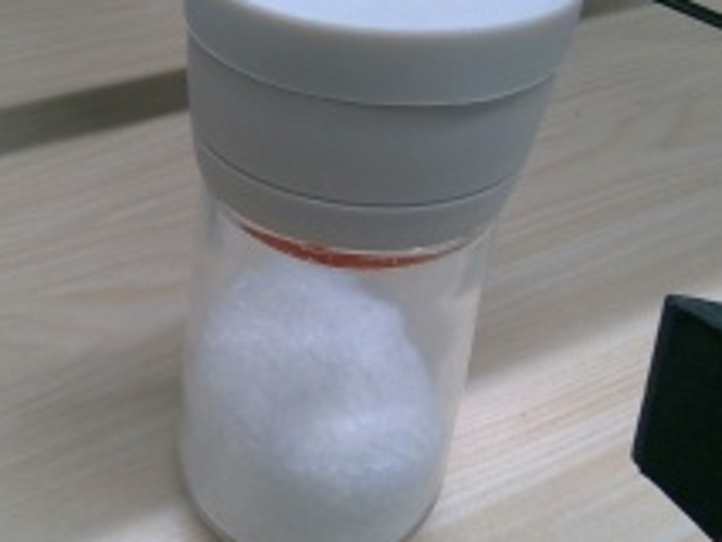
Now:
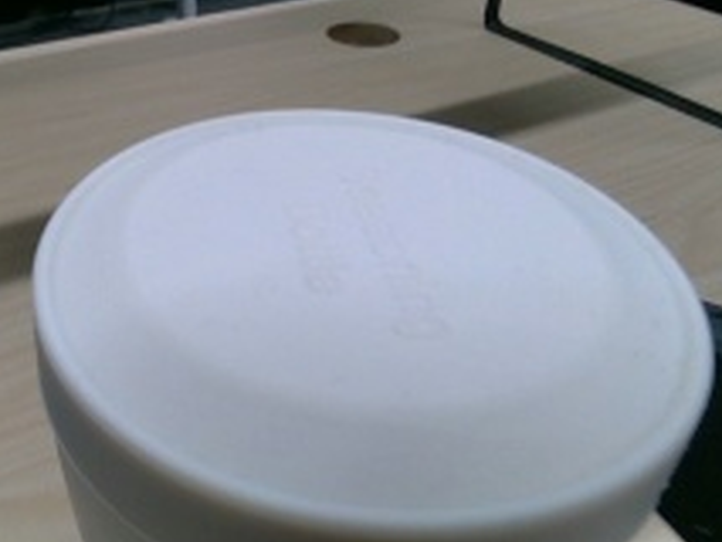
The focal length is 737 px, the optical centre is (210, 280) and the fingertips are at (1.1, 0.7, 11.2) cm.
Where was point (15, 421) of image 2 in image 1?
[88, 237]
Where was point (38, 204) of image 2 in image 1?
[101, 78]
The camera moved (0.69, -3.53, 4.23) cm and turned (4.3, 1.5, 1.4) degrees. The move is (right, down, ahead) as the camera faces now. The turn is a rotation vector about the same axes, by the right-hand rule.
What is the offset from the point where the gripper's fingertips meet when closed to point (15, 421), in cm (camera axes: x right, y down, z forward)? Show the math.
Same point in image 1: (88, 237)
Lens distortion: small
Corrected for the turn = (88, 237) rotated by (-4.3, -1.5, -1.4) degrees = (68, 296)
Parallax in y = 296 - 421 = -125 px
Pixels from centre = 296 - 280 = 16 px
Depth = (focal length × move down - pixels from centre × move ahead) / parallax = (737 × (-3.53) - 16 × 4.23) / (-125) = (-2601.61 - 67.68) / (-125) = -2669.29 / (-125) = 21.4 cm
Right of the camera = (x - centre x) × depth / focal length = (15 - 210) × 21.4 / 737 = -5.7 cm
Down from the camera = (y - centre y) × depth / focal length = (421 - 280) × 21.4 / 737 = 4.1 cm
Offset = (right, down, depth) - fingertips = (-5.7, 4.1, 21.4) - (1.1, 0.7, 11.2) = (-6.8, 3.4, 10.2) cm
Between the fingers? no
